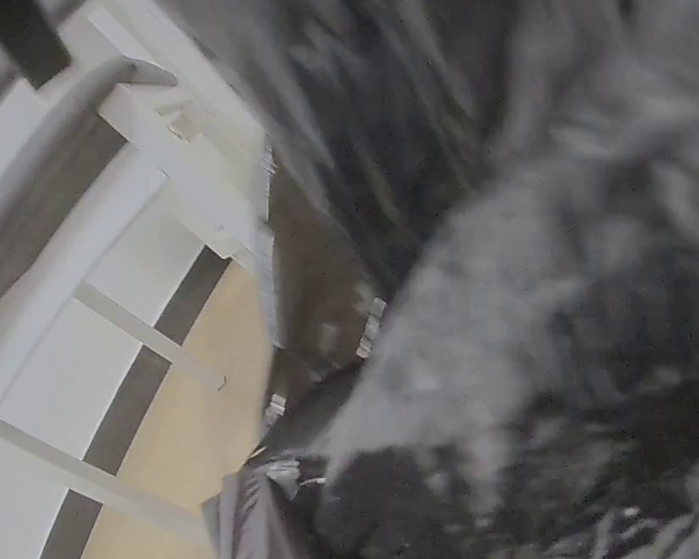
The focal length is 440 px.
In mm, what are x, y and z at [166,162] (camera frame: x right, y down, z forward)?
(-131, -89, 314)

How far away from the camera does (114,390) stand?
0.996 metres

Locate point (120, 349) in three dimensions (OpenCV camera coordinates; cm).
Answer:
(-57.7, 15.0, 103.1)

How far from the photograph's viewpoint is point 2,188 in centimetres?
27.2

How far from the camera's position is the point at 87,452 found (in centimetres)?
91.6

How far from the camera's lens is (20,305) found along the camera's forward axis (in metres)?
0.305

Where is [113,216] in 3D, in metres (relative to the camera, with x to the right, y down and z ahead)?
(-0.176, -0.054, 0.318)

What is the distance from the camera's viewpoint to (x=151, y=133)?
30.3 centimetres

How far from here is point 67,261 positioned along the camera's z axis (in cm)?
31.3

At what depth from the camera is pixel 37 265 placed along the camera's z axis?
1.001 feet

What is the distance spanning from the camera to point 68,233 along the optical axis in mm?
309

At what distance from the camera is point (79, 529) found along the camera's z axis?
0.811 meters
